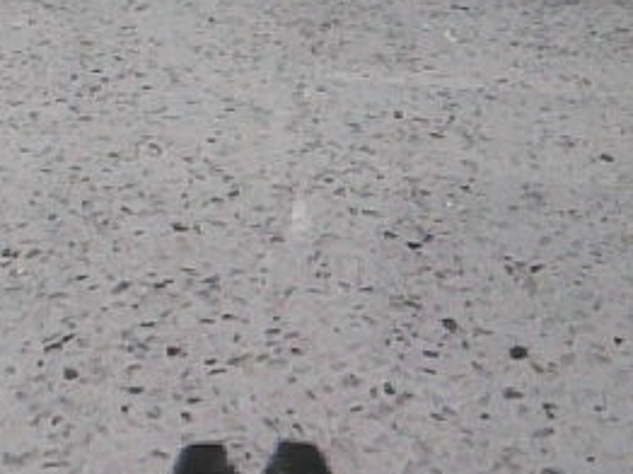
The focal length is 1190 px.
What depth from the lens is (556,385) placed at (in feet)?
0.66

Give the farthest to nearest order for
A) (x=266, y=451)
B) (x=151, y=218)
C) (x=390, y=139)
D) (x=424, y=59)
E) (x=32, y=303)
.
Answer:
(x=424, y=59) > (x=390, y=139) > (x=151, y=218) > (x=32, y=303) > (x=266, y=451)

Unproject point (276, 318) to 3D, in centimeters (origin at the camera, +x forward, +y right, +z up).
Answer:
(20.8, -0.7, -1.4)

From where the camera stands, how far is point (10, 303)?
0.674 feet

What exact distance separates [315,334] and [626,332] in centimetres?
5.4

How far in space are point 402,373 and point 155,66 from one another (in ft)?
0.36

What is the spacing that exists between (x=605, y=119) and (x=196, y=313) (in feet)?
0.36

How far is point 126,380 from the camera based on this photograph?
0.632 feet

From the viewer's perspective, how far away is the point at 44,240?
0.722 ft

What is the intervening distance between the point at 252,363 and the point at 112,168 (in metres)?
0.06

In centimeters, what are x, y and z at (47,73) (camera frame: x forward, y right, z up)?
(26.9, -6.2, 3.7)

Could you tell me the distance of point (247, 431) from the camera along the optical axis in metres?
0.19

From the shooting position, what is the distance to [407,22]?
299 mm

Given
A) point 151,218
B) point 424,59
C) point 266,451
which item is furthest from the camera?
point 424,59

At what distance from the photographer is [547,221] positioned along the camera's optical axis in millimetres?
236

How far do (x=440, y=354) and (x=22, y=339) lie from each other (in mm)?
70

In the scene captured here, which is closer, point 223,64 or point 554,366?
point 554,366

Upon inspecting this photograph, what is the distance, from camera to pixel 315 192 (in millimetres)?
238

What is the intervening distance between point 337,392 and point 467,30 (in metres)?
0.13

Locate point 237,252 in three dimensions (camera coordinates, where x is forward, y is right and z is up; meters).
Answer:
(0.221, -0.015, -0.003)

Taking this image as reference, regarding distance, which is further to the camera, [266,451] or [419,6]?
[419,6]

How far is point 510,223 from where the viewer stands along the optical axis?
234 millimetres
